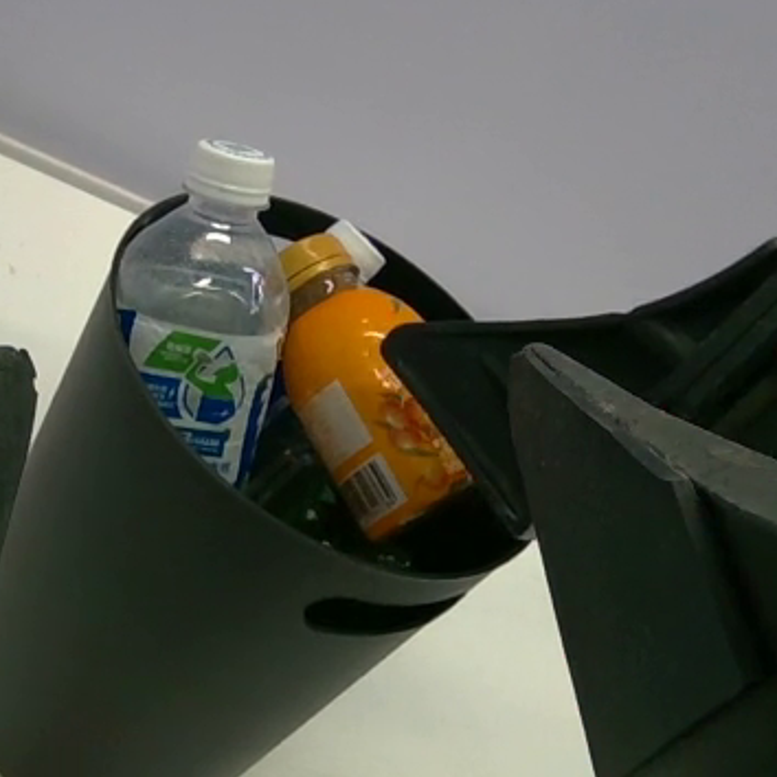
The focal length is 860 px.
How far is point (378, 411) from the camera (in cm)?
30.9
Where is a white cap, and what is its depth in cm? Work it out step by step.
Position in the image: (227, 172)
Edge pixels: (192, 163), (271, 183)
Span in the image = sqrt((271 - 192)^2 + (183 - 163)^2) = 81 px
Real span: about 2.9 cm
Depth = focal length * real span / span in the image = 860 * 2.9 / 81 = 30.8 cm
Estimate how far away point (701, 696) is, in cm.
8.2
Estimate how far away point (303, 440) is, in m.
0.344
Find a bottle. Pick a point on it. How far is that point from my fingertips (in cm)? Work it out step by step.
Where the fingertips would meet: at (270, 360), depth: about 14.9 cm
Bottle: at (203, 297), depth: about 29.8 cm
Ahead = object depth - fingertip depth = 29.8 - 14.9 = 14.9 cm
Right of the fingertips: about -2.9 cm
Down from the fingertips: about -0.6 cm
Total distance = sqrt(ahead^2 + right^2 + down^2) = sqrt(14.9^2 + (-2.9)^2 + (-0.6)^2) = 15.2 cm
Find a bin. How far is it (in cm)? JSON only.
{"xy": [170, 628], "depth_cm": 29.4}
